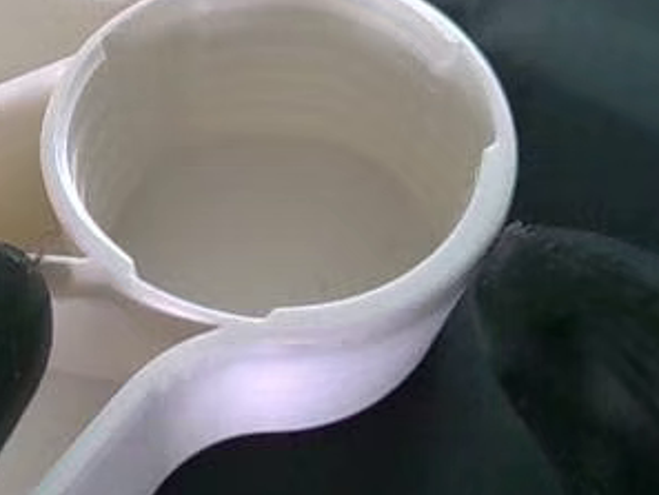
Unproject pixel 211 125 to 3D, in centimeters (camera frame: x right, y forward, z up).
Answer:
(-1.9, 14.4, 2.0)

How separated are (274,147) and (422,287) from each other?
5.3cm

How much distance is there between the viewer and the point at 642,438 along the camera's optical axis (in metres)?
0.08

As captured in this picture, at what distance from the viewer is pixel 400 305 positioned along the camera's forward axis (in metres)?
0.10

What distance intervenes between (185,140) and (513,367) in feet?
0.23

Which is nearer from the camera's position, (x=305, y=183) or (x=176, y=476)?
(x=176, y=476)

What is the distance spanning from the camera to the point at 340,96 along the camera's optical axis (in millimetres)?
142

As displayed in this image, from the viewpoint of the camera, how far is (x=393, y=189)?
0.14 metres

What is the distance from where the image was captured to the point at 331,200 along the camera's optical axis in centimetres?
14.3

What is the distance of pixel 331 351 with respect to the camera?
10.2 centimetres

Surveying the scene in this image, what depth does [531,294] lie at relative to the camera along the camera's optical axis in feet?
0.30

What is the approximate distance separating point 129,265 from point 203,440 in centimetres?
2.4

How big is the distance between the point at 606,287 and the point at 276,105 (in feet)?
0.25

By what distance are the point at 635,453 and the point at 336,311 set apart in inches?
1.37

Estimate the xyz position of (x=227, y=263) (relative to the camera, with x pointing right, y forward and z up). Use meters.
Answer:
(-0.016, 0.137, -0.003)

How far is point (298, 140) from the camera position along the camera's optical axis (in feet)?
0.48

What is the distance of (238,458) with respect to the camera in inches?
4.83

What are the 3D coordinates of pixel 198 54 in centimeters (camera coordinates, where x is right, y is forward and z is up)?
(-2.0, 13.6, 3.0)

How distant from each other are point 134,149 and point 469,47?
0.169 ft
